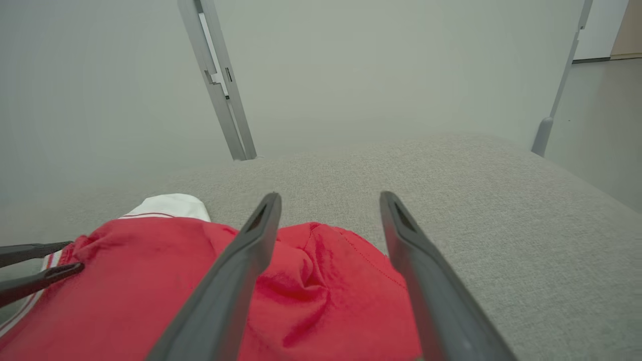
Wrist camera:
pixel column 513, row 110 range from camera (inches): 29.4
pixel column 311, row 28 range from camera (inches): 23.9
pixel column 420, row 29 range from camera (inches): 24.4
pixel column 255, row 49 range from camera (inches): 24.5
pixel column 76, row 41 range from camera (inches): 22.9
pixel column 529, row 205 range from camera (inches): 10.4
